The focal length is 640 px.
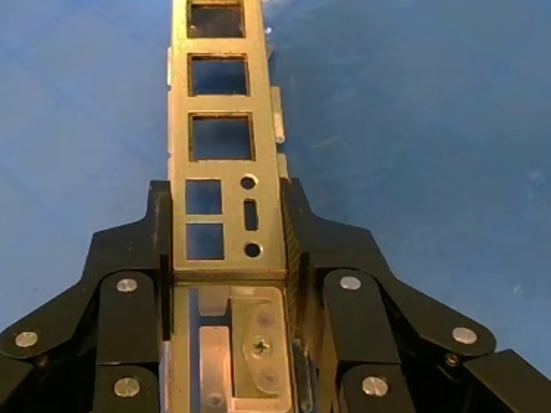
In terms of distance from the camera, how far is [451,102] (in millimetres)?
191

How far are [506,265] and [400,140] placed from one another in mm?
43

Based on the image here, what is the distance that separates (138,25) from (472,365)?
0.153 m

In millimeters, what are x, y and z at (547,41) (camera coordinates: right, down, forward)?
(80, -49, 201)

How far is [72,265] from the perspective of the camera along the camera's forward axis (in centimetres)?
16.8

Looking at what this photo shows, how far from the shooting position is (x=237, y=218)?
0.153m

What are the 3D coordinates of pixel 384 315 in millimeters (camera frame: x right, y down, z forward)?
(18, 19, 113)

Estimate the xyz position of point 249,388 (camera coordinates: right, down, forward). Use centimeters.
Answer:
(-0.6, 3.8, 13.5)

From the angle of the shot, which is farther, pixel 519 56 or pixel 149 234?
pixel 519 56

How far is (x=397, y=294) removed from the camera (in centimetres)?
12.2

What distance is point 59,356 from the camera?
0.104m

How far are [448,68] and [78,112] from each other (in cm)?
11.2

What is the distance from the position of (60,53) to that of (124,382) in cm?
14.2

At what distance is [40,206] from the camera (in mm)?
176

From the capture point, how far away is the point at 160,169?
0.597 feet

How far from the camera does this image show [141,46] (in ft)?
0.667

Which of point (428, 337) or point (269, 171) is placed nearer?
point (428, 337)

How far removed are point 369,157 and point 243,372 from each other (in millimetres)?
75

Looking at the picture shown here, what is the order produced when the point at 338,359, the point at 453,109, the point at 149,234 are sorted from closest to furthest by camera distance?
the point at 338,359, the point at 149,234, the point at 453,109

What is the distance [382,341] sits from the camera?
0.349 feet

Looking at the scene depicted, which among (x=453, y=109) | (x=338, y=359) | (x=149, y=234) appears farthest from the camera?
(x=453, y=109)
